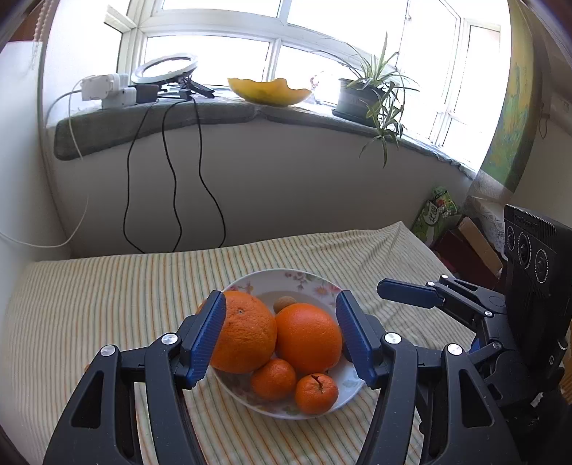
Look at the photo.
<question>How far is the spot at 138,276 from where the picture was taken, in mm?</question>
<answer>about 248 millimetres</answer>
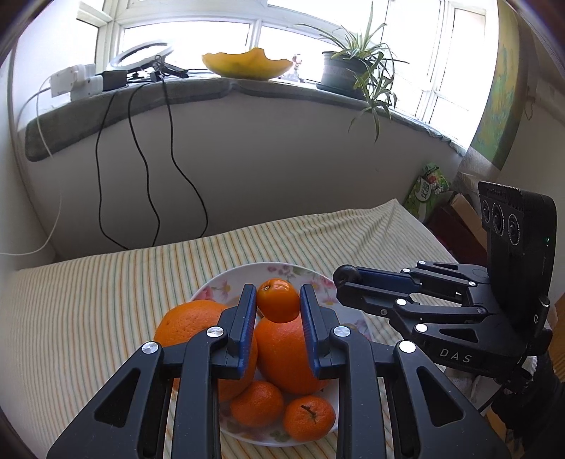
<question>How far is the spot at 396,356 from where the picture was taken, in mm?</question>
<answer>about 62 millimetres</answer>
